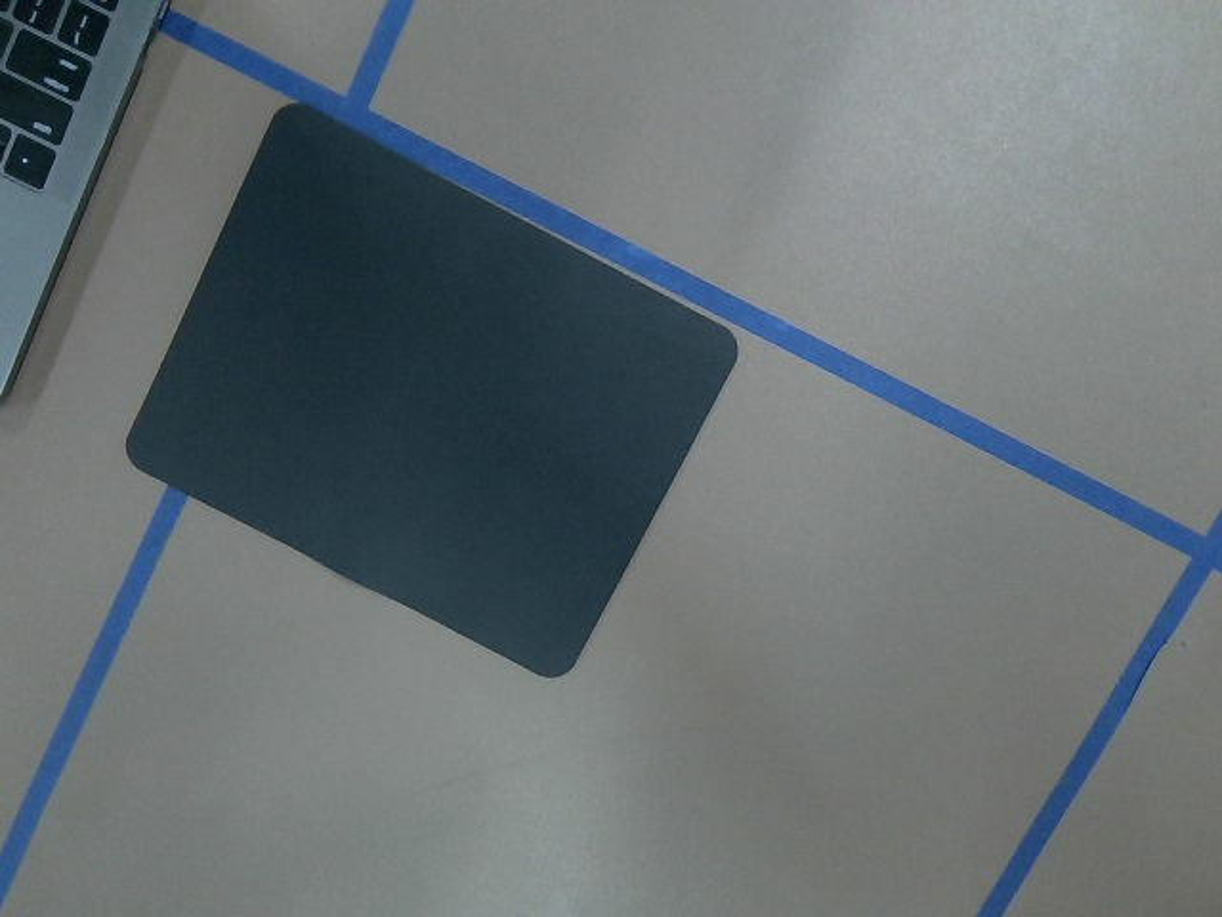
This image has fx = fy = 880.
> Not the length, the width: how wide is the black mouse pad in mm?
209
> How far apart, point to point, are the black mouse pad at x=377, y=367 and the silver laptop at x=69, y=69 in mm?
165
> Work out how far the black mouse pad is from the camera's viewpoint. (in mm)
363
